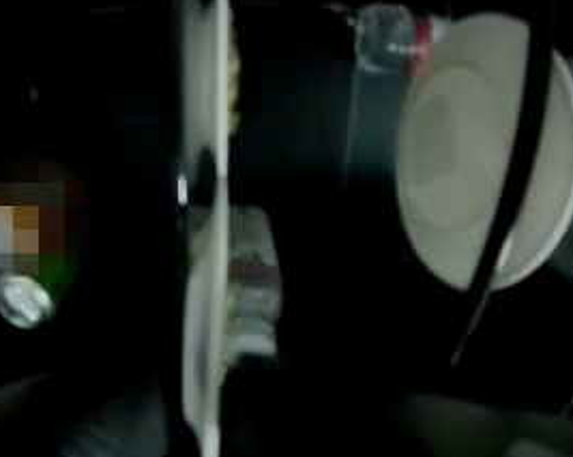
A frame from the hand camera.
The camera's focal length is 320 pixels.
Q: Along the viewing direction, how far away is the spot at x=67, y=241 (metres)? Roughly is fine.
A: ~0.25m.
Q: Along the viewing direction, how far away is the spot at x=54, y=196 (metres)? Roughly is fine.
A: ~0.23m.
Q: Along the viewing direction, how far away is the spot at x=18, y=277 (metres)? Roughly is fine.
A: ~0.20m.
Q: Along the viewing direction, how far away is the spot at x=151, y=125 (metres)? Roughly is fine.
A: ~0.29m.
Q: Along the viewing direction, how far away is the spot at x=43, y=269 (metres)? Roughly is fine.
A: ~0.22m.
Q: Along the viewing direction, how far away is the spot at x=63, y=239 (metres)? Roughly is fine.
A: ~0.24m.
